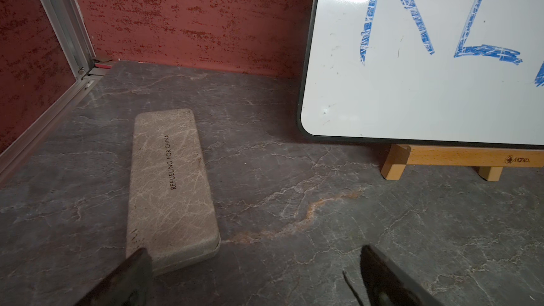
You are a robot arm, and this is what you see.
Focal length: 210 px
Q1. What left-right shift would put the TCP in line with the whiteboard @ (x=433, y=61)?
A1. That's 18.5 cm to the right.

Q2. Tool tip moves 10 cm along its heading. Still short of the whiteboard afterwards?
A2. yes

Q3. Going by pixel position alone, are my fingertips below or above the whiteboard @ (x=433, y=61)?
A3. In the picture, the fingertips are below the whiteboard @ (x=433, y=61).

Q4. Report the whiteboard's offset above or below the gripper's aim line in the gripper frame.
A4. 5.4 cm up in the tool frame.

